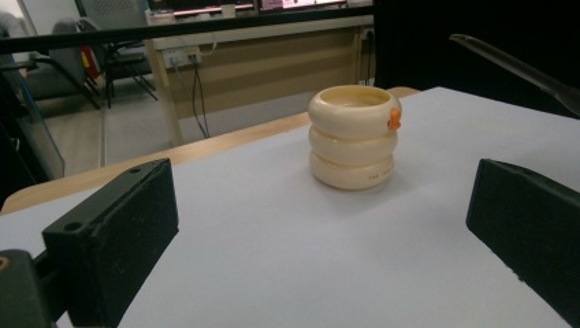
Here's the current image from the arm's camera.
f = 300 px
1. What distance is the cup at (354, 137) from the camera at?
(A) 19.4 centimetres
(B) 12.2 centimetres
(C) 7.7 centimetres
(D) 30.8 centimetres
(D) 30.8 centimetres
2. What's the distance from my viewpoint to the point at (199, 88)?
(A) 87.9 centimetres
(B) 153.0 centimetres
(B) 153.0 centimetres
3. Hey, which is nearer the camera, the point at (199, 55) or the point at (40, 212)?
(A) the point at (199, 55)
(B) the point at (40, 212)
(B) the point at (40, 212)
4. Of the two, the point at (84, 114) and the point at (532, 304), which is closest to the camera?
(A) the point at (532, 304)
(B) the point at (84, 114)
(A) the point at (532, 304)
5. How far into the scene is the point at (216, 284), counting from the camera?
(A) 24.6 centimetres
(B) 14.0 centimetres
(A) 24.6 centimetres
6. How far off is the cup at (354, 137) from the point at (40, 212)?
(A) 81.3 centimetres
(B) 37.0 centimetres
(B) 37.0 centimetres
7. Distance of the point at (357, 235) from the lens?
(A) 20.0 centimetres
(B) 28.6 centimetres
(B) 28.6 centimetres
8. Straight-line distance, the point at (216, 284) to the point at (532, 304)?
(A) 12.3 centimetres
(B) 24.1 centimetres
(B) 24.1 centimetres
